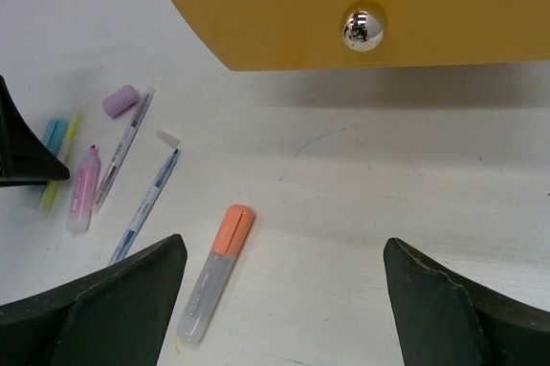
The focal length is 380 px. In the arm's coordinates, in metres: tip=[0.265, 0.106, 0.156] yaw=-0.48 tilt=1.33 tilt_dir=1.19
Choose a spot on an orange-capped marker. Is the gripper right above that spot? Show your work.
Orange-capped marker: at (238, 218)
Where the gripper would land: (362, 302)
Offset right in the picture ≈ -0.096 m
Offset up in the picture ≈ 0.071 m
Picture right, in the arm's axes = (cos(yaw), sin(yaw)) = (cos(-0.48), sin(-0.48)) = (0.887, -0.462)
Picture up, in the arm's axes = (-sin(yaw), cos(yaw)) = (0.462, 0.887)
Move = offset right × picture right + offset up × picture up = -0.096 × (0.887, -0.462) + 0.071 × (0.462, 0.887) = (-0.052, 0.107) m
Target = tip + move = (0.265, 0.106) + (-0.052, 0.107) = (0.213, 0.213) m
Length of the move = √((-0.052)² + 0.107²) = 0.119 m
Lined up (within 0.02 m)? 0.119 ≥ 0.02, so no
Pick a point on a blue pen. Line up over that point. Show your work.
Blue pen: at (164, 174)
Where the gripper would land: (362, 302)
Offset right in the picture ≈ -0.194 m
Offset up in the picture ≈ 0.136 m
Picture right, in the arm's axes = (cos(yaw), sin(yaw)) = (cos(-0.48), sin(-0.48)) = (0.887, -0.462)
Picture up, in the arm's axes = (-sin(yaw), cos(yaw)) = (0.462, 0.887)
Move = offset right × picture right + offset up × picture up = -0.194 × (0.887, -0.462) + 0.136 × (0.462, 0.887) = (-0.109, 0.210) m
Target = tip + move = (0.265, 0.106) + (-0.109, 0.210) = (0.156, 0.316) m
Length of the move = √((-0.109)² + 0.210²) = 0.237 m
Already lined up (within 0.02 m)? 0.237 ≥ 0.02, so no
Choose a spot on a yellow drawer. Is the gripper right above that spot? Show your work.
Yellow drawer: at (262, 19)
Where the gripper would land: (362, 302)
Offset right in the picture ≈ -0.015 m
Offset up in the picture ≈ 0.130 m
Picture right, in the arm's axes = (cos(yaw), sin(yaw)) = (cos(-0.48), sin(-0.48)) = (0.887, -0.462)
Picture up, in the arm's axes = (-sin(yaw), cos(yaw)) = (0.462, 0.887)
Move = offset right × picture right + offset up × picture up = -0.015 × (0.887, -0.462) + 0.130 × (0.462, 0.887) = (0.047, 0.122) m
Target = tip + move = (0.265, 0.106) + (0.047, 0.122) = (0.312, 0.228) m
Length of the move = √(0.047² + 0.122²) = 0.131 m
Lined up (within 0.02 m)? 0.131 ≥ 0.02, so no
